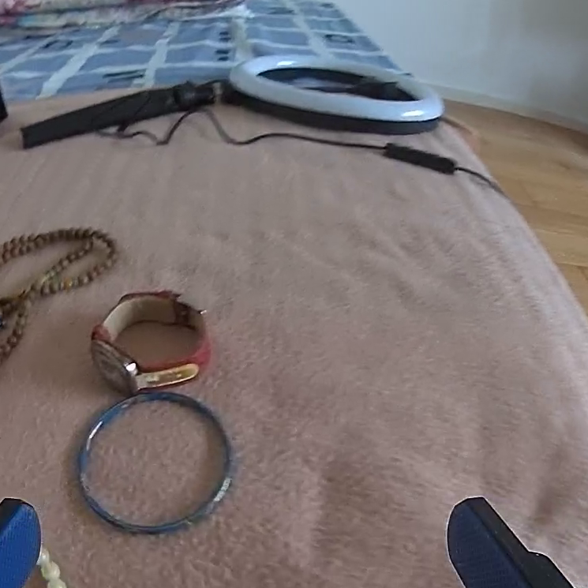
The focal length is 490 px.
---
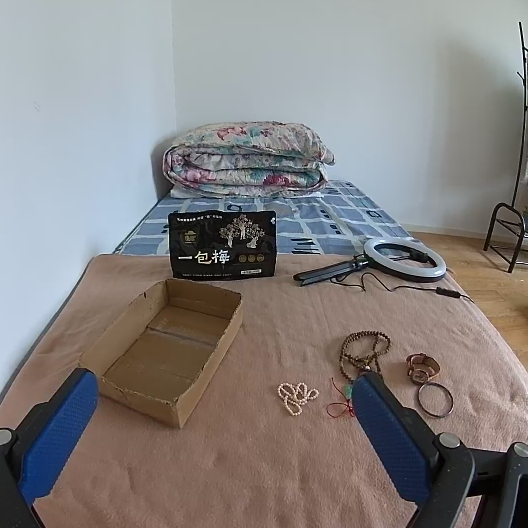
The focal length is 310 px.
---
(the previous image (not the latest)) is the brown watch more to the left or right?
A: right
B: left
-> B
